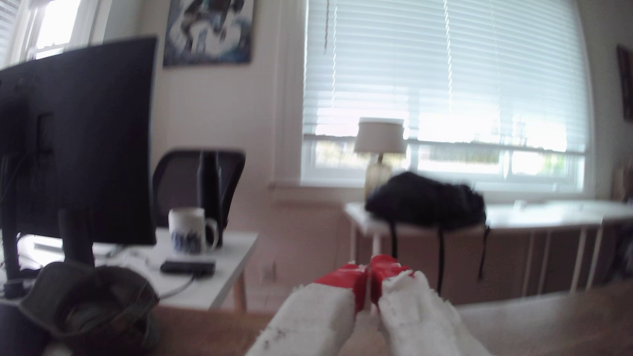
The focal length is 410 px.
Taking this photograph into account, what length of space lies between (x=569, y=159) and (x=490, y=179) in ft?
1.760

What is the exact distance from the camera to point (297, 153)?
168.9 centimetres

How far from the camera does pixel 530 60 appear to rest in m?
1.769

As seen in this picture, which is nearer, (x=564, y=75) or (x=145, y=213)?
(x=145, y=213)

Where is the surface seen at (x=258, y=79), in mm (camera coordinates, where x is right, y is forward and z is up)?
(-311, 1649, 450)

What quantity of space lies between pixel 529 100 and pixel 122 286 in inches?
75.86

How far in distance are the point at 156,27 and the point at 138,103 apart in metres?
1.386

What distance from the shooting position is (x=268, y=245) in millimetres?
1725

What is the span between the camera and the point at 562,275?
1773 millimetres

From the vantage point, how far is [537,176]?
6.006 ft

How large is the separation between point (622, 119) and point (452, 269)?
1.468 meters

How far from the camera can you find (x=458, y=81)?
1763 mm

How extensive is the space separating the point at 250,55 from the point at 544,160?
151.0cm

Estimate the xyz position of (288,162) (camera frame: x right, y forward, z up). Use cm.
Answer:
(-18.3, 169.0, 10.1)

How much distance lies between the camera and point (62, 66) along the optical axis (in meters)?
0.456

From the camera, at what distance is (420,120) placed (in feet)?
5.807

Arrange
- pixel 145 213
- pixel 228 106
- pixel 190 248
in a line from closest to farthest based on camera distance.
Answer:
pixel 145 213 → pixel 190 248 → pixel 228 106

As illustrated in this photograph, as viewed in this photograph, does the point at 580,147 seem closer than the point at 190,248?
No

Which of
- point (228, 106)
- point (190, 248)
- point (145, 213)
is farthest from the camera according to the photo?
point (228, 106)

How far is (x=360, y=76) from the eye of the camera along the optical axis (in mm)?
1736

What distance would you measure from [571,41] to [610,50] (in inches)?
14.83

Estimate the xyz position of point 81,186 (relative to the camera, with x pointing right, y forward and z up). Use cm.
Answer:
(-36.4, 48.3, 0.0)
